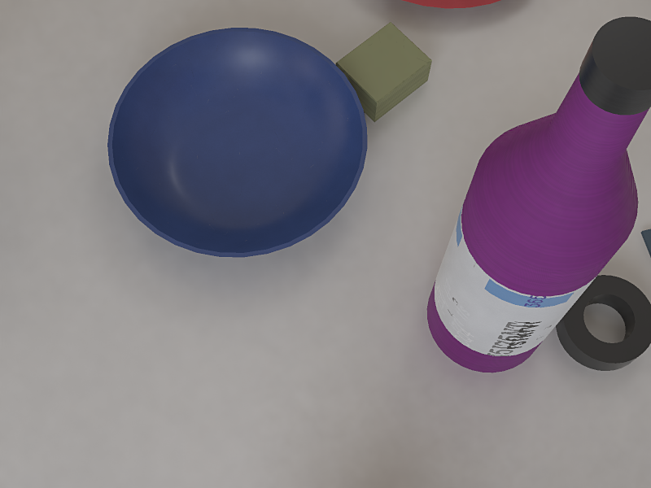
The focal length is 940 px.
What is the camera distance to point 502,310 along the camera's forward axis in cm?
48.0

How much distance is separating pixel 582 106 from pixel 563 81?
340mm

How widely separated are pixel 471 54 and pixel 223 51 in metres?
0.179

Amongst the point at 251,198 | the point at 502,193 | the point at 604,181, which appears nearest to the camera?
the point at 604,181

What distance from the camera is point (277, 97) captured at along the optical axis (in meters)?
0.653

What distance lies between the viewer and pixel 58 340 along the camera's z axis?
0.594 m

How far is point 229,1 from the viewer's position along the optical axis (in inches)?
27.22

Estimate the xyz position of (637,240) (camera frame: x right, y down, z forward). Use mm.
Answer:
(208, -2, 625)

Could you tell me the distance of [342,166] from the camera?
0.619 m

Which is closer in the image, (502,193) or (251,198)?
(502,193)

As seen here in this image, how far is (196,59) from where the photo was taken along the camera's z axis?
0.644m

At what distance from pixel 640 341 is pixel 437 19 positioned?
27.4cm

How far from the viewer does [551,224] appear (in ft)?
1.310

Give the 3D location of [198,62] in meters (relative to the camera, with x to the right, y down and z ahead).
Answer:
(-0.088, -0.125, 0.645)

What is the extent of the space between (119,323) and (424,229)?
0.684ft

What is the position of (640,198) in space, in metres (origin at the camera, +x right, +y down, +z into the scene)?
(0.213, -0.031, 0.636)

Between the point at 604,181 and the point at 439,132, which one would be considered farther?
the point at 439,132

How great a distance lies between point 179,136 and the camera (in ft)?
2.113

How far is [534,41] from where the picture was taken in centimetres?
68.2

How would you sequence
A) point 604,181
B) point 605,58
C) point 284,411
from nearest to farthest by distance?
1. point 605,58
2. point 604,181
3. point 284,411

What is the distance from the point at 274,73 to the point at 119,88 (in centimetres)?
11.2

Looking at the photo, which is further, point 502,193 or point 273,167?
point 273,167

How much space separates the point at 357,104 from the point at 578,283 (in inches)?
9.09
